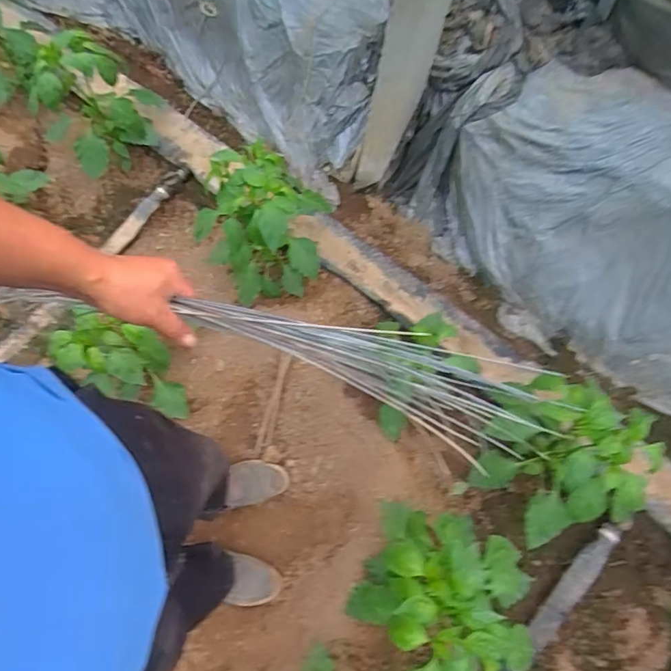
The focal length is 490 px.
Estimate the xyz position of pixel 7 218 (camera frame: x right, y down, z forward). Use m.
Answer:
(-0.264, -0.094, 0.391)

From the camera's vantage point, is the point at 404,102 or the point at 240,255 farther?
the point at 404,102

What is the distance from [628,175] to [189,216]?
122.0 centimetres

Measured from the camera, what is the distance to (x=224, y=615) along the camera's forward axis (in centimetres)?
118.6

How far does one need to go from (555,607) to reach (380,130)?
4.345 ft

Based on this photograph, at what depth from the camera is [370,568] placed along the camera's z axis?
1081 millimetres

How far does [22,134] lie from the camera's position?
5.002 ft

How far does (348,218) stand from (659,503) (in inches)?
44.23

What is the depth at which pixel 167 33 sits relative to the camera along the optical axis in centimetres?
158.6

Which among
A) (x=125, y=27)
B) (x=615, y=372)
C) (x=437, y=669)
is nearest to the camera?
(x=437, y=669)

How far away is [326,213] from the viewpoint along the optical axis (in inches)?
59.45

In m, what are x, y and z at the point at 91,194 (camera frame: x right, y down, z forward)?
(-0.786, -0.456, 1.566)

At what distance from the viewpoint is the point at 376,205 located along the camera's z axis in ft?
4.890

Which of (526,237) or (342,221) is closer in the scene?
(526,237)

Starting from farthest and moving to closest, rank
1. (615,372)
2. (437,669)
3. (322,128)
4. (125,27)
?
1. (125,27)
2. (322,128)
3. (615,372)
4. (437,669)

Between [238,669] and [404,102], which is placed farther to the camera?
[404,102]

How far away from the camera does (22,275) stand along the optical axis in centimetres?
43.0

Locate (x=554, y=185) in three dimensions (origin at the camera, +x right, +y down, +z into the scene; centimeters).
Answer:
(55.5, -38.0, 123.0)

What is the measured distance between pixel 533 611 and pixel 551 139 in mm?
1140

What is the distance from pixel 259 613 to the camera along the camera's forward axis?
1.174 meters

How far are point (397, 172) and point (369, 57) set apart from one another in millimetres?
314

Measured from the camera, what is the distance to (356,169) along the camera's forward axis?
147.6cm

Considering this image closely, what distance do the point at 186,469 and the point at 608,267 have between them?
43.57 inches
